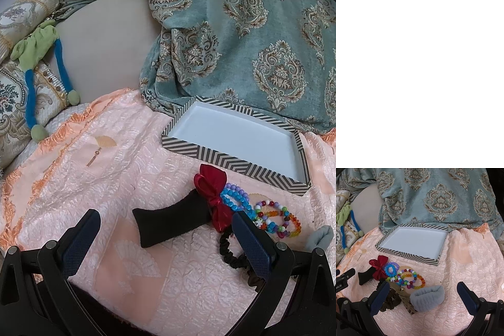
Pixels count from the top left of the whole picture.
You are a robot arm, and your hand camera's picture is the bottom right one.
Query: Camera-to-bell @ <402, 289> range (millimetres)? Roughly is fine.
Result: 210 mm or so.
Query: Estimate the distance from the camera to the red bow @ <378, 266>. Use millimetres. Roughly is fine.
Result: The camera is 265 mm from the red bow @ <378, 266>.
Query: Tell me the distance between the camera and the point at <487, 232>. Use millimetres. Roughly is fine.
Result: Looks like 353 mm.
Query: Distance between the bell @ <402, 289> and the red bow @ <378, 266> please
Use millimetres. Roughly is fine.
Result: I get 129 mm.
Query: what is distance of the point at <475, 229> to the camera
Use millimetres. Roughly is fine.
Result: Around 388 mm.
